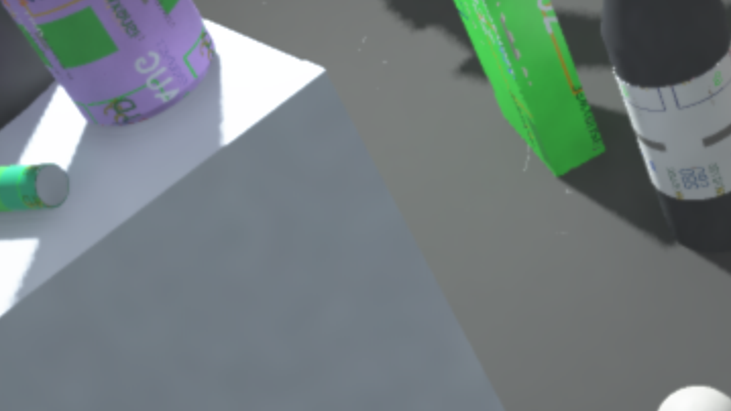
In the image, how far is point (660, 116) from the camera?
0.532m

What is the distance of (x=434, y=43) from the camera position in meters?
0.883

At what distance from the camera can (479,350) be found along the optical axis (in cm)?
60.3

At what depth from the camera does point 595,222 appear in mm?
641

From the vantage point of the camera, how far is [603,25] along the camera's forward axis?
526mm

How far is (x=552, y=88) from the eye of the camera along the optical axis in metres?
0.652
